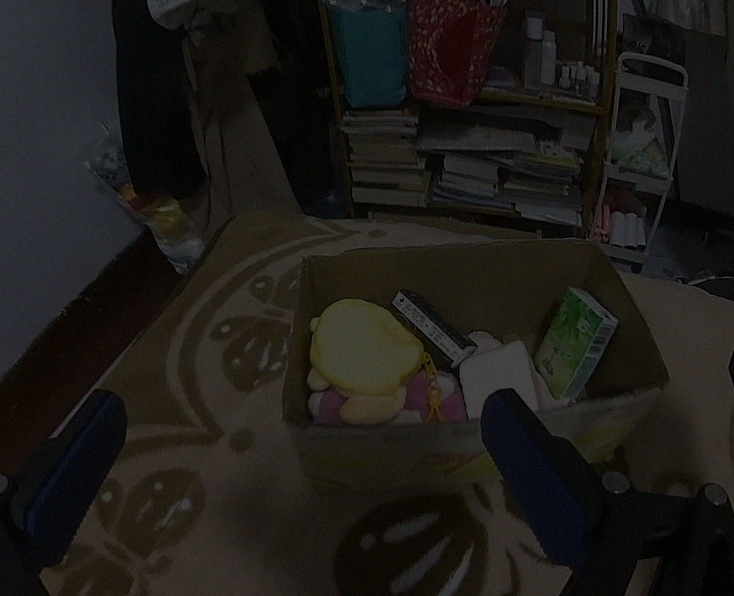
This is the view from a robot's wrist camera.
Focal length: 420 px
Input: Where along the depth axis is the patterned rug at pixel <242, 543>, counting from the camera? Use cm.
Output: 26.5
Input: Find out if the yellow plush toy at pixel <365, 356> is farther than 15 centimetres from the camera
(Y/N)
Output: Y.
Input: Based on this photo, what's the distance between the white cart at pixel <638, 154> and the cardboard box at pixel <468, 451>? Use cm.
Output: 96.5
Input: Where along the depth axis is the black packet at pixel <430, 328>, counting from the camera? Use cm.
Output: 29.2
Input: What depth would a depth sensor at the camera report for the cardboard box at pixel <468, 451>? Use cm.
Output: 24.2
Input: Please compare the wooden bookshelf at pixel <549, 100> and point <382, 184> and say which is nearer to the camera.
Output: wooden bookshelf at pixel <549, 100>
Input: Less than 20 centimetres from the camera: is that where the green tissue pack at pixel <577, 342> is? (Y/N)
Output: N.
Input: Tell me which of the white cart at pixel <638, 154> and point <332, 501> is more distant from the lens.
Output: white cart at pixel <638, 154>
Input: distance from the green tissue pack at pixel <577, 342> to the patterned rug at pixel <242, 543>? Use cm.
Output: 29.1
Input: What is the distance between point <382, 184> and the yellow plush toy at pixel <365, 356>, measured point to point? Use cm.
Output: 92.3
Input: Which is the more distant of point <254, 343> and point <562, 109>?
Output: point <562, 109>
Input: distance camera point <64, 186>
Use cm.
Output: 86.9
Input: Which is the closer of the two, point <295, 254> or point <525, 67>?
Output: point <295, 254>
